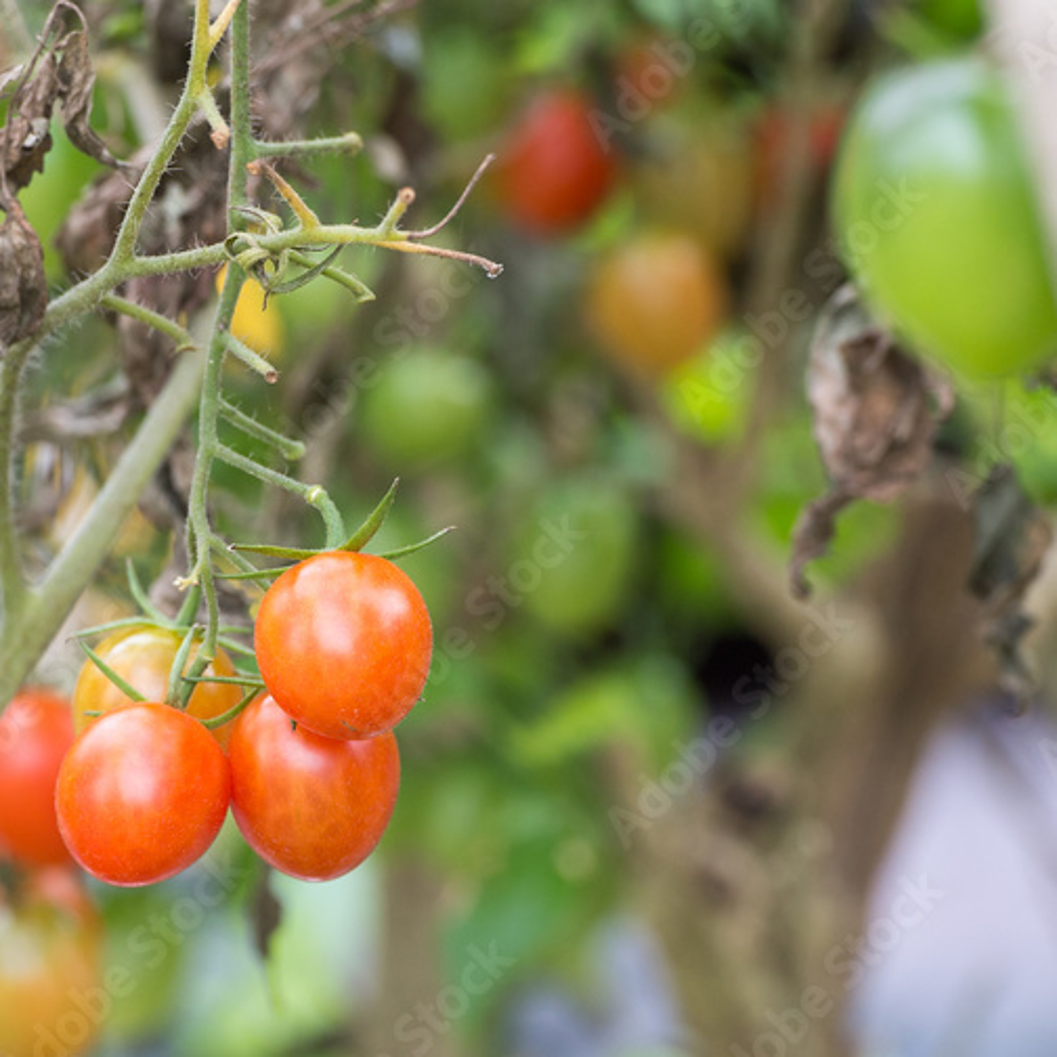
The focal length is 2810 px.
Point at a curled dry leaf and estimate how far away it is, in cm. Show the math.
Location: (865, 420)
Endpoints: (806, 594), (881, 326)
Size in the image = sqrt((881 - 806)^2 + (594 - 326)^2) = 278 px
Actual size: about 3.8 cm
Depth = focal length * actual size / size in the image = 2810 * 3.8 / 278 = 38.4 cm
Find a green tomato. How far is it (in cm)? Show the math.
Location: (948, 219)
Endpoints: (902, 72), (995, 374)
Size in the image = sqrt((995 - 902)^2 + (374 - 72)^2) = 316 px
Actual size: about 4.1 cm
Depth = focal length * actual size / size in the image = 2810 * 4.1 / 316 = 36.5 cm
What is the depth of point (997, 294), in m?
0.359
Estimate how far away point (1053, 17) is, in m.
0.311
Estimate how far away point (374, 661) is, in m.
0.333
